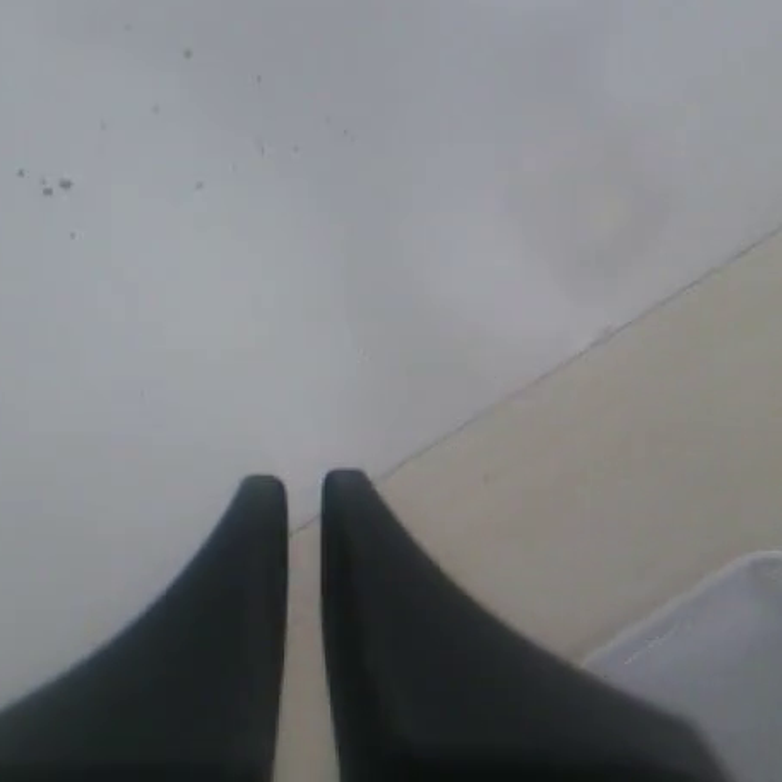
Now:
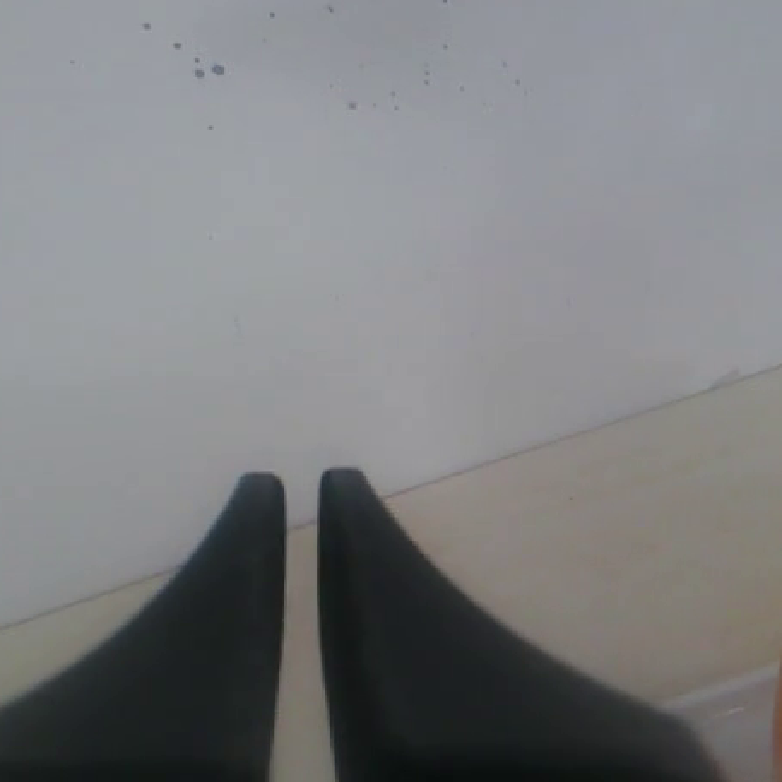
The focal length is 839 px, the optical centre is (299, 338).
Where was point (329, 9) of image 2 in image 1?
[147, 101]
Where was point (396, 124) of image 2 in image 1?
[236, 185]
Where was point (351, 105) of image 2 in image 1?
[191, 178]
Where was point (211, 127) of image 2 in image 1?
[64, 229]
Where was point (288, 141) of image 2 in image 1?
[140, 223]
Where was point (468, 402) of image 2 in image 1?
[369, 408]
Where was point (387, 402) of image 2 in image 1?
[295, 427]
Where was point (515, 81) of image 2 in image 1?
[336, 123]
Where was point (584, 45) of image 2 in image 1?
[389, 78]
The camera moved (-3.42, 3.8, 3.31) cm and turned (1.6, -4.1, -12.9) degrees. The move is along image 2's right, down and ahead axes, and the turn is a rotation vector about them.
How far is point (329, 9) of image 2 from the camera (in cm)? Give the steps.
In image 1: (147, 101)
Lens distortion: small
With the camera's turn undone = (147, 101) rotated by (-1.6, 4.1, 12.9) degrees = (262, 107)
Disparity in y = 107 − 9 = 98 px
Pixels from centre = 107 − 338 = -231 px
Depth = (focal length × move down − pixels from centre × move ahead) / disparity = (839 × 3.8 − (-231) × 3.31) / 98 = (3188.2 − (-764.61)) / 98 = 3952.81 / 98 = 40.3 cm
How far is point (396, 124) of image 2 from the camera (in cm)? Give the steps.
In image 1: (236, 185)
Lens distortion: small
With the camera's turn undone = (236, 185) rotated by (-1.6, 4.1, 12.9) degrees = (329, 206)
Disparity in y = 206 − 124 = 82 px
Pixels from centre = 206 − 338 = -132 px
Depth = (focal length × move down − pixels from centre × move ahead) / disparity = (839 × 3.8 − (-132) × 3.31) / 82 = (3188.2 − (-436.92)) / 82 = 3625.12 / 82 = 44.2 cm
